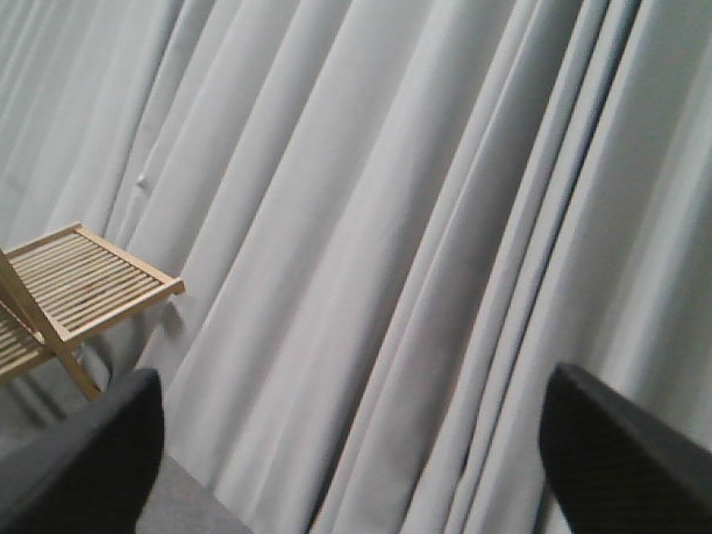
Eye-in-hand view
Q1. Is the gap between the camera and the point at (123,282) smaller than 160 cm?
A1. Yes

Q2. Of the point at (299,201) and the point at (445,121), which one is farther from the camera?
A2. The point at (299,201), it's more distant.

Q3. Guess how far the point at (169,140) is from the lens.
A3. About 112.8 cm from the camera.

